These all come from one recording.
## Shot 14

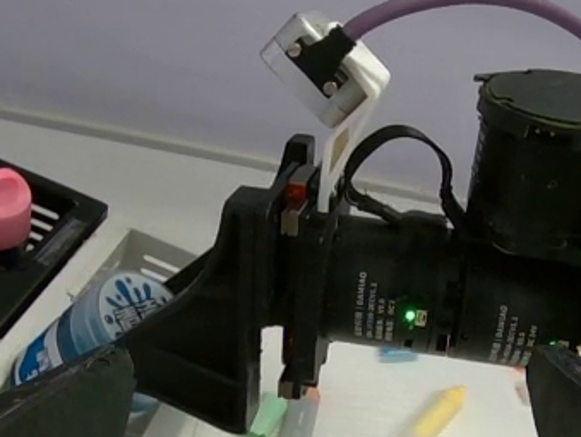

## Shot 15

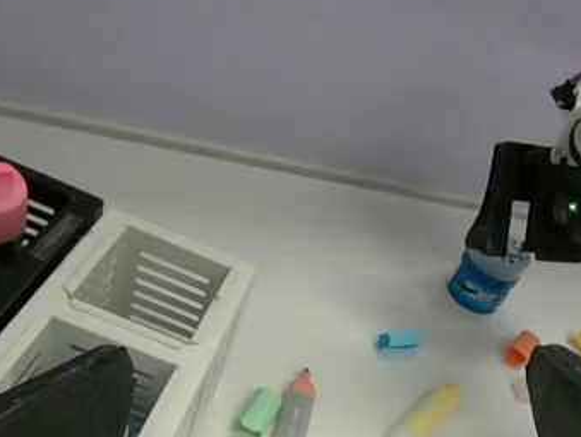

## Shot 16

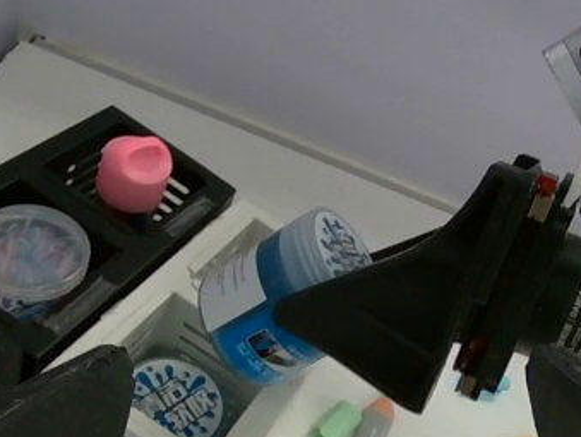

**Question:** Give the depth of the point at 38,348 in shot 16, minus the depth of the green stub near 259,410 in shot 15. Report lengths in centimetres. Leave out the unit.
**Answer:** -17.1

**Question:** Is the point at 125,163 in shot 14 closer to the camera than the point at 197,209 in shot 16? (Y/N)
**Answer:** N

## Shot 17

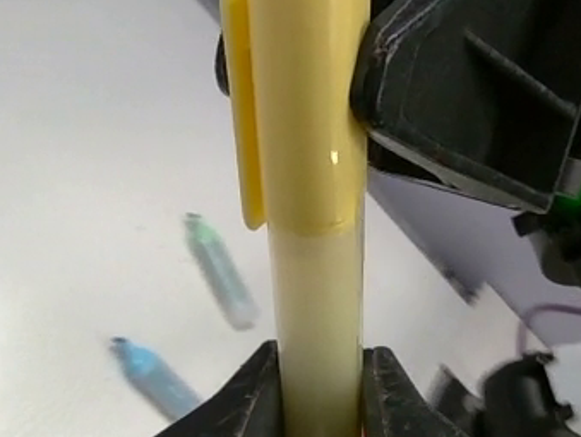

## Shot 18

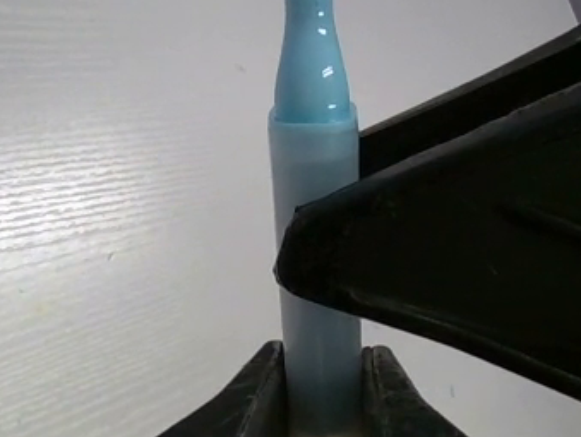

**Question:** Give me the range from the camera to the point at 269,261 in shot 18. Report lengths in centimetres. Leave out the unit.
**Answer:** 33.3

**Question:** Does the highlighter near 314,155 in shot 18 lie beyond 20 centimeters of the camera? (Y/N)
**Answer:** N

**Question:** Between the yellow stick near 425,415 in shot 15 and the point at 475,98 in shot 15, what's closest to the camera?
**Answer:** yellow stick near 425,415 in shot 15

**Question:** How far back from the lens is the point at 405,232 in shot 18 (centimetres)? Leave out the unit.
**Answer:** 10.1

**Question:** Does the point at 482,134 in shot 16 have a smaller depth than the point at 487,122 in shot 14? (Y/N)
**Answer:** N

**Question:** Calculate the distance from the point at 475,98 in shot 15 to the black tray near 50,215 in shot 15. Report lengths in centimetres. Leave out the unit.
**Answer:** 50.7

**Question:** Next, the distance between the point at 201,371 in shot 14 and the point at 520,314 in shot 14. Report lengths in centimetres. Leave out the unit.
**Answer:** 12.7

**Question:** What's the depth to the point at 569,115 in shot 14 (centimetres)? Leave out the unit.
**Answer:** 21.2

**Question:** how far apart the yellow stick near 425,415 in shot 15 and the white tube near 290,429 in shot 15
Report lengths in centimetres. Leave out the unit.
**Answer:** 12.7

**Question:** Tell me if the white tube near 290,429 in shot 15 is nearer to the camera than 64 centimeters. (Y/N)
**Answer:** Y

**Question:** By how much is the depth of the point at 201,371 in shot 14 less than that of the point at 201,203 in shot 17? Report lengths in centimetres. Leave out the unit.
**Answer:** 32.5

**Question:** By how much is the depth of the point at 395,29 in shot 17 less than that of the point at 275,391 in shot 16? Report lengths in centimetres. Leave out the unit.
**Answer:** 25.3

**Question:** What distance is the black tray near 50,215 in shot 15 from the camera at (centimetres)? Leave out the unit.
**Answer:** 46.4

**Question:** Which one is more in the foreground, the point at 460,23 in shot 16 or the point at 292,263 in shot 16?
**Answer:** point at 292,263 in shot 16

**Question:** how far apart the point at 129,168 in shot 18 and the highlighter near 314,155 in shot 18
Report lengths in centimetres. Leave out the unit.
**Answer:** 21.3

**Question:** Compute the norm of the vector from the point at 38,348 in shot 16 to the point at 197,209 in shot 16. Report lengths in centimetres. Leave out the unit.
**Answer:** 14.4

